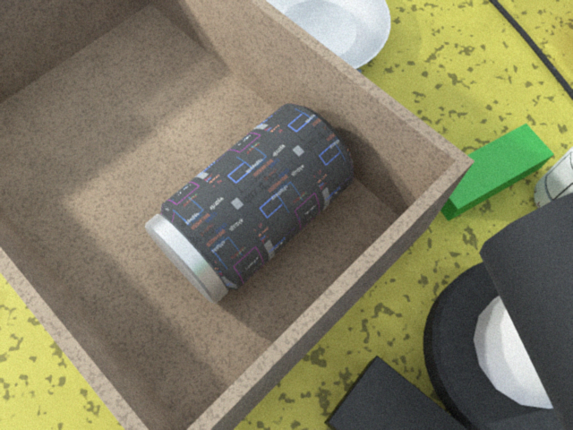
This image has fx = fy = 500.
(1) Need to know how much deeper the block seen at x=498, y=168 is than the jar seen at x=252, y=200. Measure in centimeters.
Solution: 7.9
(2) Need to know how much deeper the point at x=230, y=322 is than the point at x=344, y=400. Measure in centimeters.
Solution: 5.5
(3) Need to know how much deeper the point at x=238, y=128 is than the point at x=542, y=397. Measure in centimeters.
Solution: 16.2
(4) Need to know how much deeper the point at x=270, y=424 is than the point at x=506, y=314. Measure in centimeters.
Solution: 5.8
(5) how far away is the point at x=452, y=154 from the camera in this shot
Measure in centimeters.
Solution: 32.9
